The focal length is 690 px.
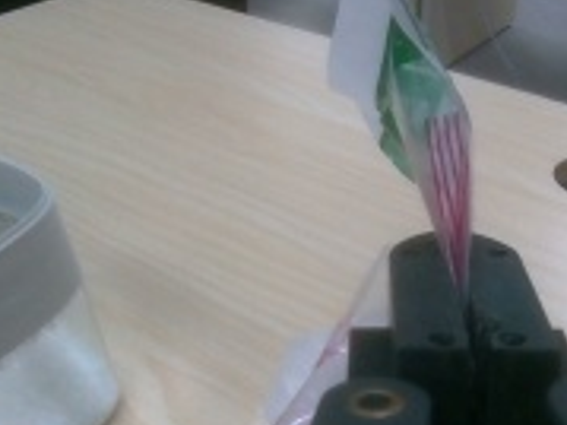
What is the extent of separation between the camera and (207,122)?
0.492m

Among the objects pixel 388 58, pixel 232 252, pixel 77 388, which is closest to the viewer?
pixel 388 58

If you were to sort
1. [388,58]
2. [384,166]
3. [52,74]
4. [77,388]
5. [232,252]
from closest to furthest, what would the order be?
1. [388,58]
2. [77,388]
3. [232,252]
4. [384,166]
5. [52,74]

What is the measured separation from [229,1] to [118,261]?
3.925ft

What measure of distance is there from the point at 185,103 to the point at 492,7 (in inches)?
70.47

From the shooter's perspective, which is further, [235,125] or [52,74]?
[52,74]

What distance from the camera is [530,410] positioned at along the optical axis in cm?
7.4

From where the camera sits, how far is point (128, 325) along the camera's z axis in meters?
0.334

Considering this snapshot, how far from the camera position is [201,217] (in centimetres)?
40.0

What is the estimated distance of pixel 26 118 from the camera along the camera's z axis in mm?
509

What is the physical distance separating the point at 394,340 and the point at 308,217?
31.3cm

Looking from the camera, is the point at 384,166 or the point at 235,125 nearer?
the point at 384,166

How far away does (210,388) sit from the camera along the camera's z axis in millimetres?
298

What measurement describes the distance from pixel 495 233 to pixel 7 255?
0.249 meters

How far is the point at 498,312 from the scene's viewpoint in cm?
8.3

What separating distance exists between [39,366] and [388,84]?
0.569ft

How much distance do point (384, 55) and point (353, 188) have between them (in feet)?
0.947

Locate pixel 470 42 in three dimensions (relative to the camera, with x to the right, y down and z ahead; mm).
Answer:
(565, -511, 2037)

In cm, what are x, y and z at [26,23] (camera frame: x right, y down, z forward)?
(-22.3, -16.6, 65.5)

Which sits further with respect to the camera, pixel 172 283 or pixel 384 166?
pixel 384 166

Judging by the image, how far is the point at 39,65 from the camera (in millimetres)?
583

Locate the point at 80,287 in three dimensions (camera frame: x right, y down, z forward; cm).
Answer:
(-7.1, 2.7, 25.6)

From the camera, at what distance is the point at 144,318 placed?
0.336 meters
